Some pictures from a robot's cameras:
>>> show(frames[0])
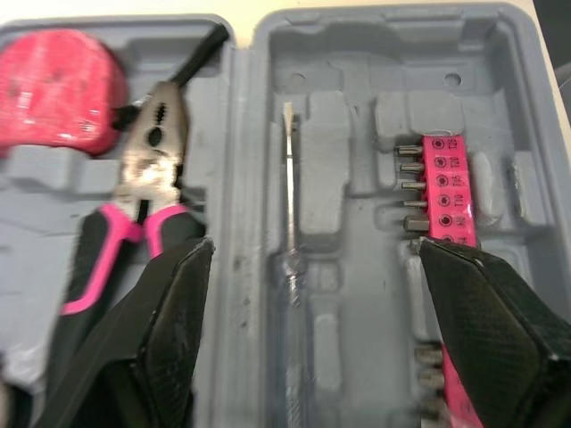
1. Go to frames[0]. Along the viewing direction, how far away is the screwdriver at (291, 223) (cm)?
Approximately 13.2 cm
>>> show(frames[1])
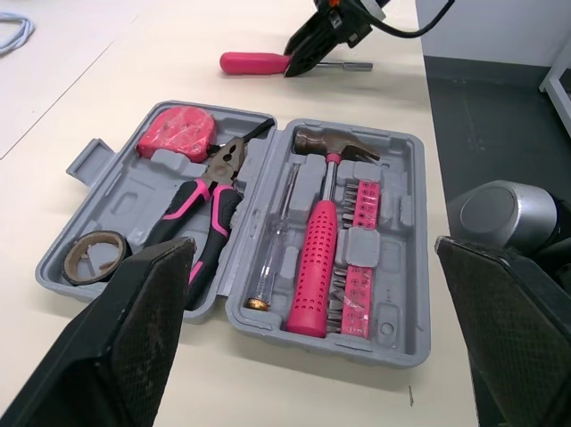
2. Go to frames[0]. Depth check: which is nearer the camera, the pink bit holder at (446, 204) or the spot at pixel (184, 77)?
The pink bit holder at (446, 204)
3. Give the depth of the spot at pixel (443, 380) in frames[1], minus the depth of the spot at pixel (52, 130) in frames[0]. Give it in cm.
5.5 cm
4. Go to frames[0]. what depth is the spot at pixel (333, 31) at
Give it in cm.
Approximately 15.2 cm
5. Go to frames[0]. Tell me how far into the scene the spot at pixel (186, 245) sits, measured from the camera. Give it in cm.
Approximately 9.1 cm
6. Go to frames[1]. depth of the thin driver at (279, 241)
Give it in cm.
Approximately 24.7 cm
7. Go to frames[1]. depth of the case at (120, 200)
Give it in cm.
Approximately 27.2 cm
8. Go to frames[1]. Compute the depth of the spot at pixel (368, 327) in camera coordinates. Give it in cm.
Approximately 20.8 cm
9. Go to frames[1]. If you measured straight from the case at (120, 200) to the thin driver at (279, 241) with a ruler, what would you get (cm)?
Approximately 12.9 cm
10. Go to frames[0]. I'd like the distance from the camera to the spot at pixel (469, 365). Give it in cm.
Approximately 7.5 cm
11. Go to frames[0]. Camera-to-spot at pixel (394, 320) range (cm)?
Approximately 12.4 cm
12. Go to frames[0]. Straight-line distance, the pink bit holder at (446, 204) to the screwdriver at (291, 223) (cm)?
Approximately 5.7 cm
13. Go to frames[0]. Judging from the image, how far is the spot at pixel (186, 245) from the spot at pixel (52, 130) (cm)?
Approximately 10.1 cm
